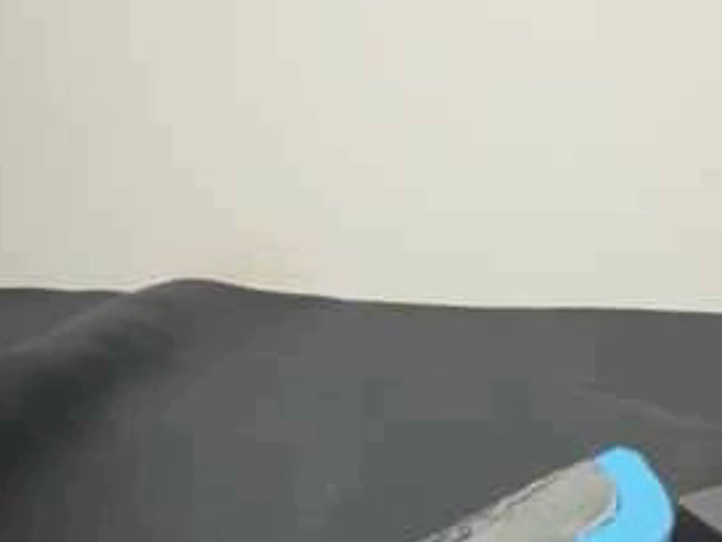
In this image, the depth of pixel [702, 167] is roughly 88 centimetres.
A string stretched from pixel [540, 405] to pixel [659, 154] would measure 27 centimetres.
In this image, the depth of pixel [403, 112] is roughly 90 centimetres.
The photo places pixel [347, 67] at a depth of 90 centimetres.
